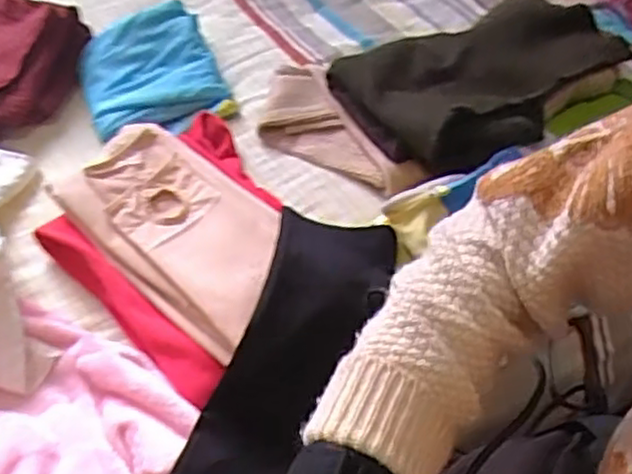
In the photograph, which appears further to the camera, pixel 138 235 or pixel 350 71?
pixel 350 71

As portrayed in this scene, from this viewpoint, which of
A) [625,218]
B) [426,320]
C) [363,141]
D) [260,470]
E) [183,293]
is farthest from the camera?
[363,141]

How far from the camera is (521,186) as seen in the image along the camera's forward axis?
370 millimetres

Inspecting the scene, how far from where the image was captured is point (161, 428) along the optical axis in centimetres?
56.3

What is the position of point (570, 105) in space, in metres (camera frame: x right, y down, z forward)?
(0.264, -0.136, 0.795)

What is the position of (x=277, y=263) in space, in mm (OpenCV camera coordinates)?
(-32, 22, 590)

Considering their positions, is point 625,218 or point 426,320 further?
point 426,320

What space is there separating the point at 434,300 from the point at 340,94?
45.1 centimetres

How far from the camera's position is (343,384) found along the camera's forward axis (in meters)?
0.357

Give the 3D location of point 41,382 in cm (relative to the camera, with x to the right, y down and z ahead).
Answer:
(-23.9, 12.6, 60.6)

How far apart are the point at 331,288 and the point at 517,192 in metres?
0.272

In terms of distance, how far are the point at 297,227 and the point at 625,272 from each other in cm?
34.5

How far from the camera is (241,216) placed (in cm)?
65.7

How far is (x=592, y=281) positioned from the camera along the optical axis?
368 millimetres

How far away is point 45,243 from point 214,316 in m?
0.207

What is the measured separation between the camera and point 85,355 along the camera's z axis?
611 mm

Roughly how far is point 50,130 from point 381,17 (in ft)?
1.423

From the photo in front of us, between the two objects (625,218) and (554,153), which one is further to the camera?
(554,153)

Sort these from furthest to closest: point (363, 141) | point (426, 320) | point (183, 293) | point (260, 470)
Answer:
point (363, 141) > point (183, 293) > point (260, 470) > point (426, 320)

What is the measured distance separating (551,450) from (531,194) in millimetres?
227

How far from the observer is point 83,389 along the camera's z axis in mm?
596

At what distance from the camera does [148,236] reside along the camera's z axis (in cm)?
65.8

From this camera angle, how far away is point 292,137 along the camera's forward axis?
0.788m
